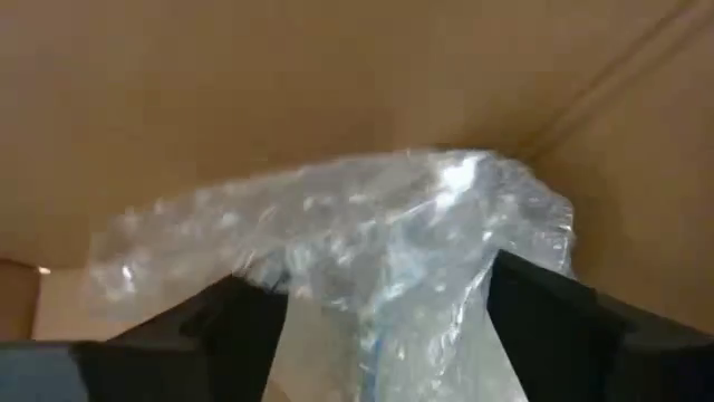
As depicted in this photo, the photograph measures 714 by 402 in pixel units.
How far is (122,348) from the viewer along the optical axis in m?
0.038

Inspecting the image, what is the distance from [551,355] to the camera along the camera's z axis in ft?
0.243

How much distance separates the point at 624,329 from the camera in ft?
0.201

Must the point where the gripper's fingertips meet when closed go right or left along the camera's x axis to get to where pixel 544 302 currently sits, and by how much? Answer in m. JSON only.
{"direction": "right", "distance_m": 0.029}

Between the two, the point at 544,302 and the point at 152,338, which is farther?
the point at 544,302

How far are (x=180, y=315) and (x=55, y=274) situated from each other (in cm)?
23.4

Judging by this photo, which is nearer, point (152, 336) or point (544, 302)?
point (152, 336)

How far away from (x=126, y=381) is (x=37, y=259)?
0.250 metres

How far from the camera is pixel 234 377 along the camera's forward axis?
67mm

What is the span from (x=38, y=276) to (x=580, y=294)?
0.294 meters

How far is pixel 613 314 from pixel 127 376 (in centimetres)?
7.7

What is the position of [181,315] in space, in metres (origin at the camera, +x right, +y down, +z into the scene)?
(-0.030, 0.020, 0.063)

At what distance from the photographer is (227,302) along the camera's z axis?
0.067 m

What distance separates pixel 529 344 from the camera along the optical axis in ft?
0.267

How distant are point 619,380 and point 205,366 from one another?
0.216ft

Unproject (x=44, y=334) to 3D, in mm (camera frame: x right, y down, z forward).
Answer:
(-187, 79, 215)

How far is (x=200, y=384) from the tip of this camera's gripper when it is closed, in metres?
0.065

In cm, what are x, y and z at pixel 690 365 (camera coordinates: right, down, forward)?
(4.4, 2.2, 4.8)

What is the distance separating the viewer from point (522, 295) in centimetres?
8.4

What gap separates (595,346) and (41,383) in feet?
0.255

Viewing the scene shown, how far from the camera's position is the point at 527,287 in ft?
0.270

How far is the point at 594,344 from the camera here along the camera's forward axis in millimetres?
63

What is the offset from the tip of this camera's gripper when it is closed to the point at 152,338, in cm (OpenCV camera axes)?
(-4.1, 0.2, -5.5)
